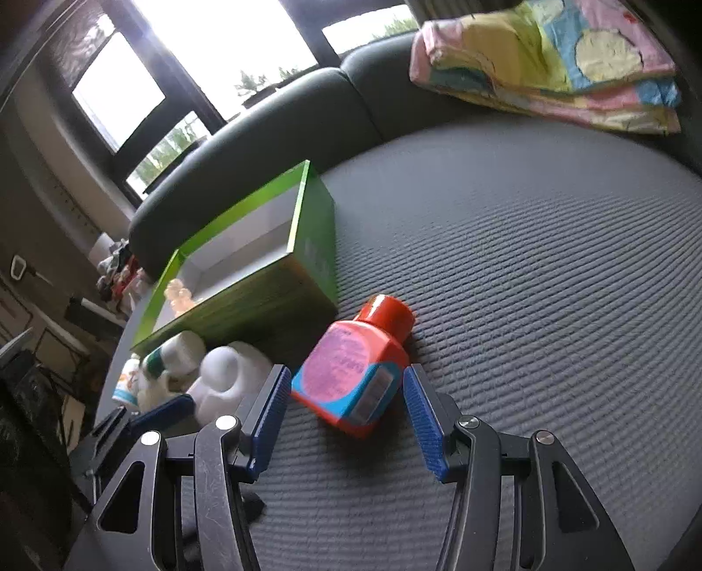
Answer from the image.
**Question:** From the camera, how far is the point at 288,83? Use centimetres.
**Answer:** 91.6 centimetres

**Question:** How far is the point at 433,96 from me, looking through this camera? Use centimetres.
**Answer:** 38.1 centimetres

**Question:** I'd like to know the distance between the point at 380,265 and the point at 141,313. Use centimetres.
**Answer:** 60.8 centimetres

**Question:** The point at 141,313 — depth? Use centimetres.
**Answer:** 51.9 centimetres

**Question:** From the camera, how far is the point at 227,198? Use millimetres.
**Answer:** 539 millimetres

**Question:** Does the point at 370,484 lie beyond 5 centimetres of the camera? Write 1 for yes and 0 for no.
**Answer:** 1

